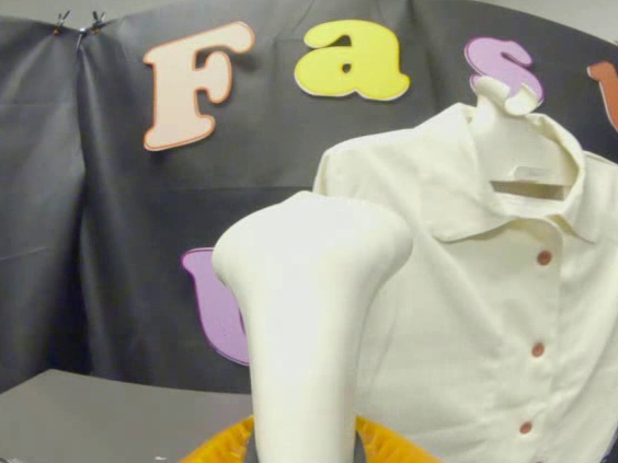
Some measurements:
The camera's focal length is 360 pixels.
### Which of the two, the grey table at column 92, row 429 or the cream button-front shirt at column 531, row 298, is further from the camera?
I think the grey table.

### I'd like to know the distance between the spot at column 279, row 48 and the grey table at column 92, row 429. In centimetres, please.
86.9 cm

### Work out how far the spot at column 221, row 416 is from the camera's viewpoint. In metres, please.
0.418 m.

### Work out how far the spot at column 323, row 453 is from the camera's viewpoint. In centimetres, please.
8.7 cm.

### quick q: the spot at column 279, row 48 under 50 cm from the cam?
nope

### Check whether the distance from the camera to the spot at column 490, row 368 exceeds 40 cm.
nope

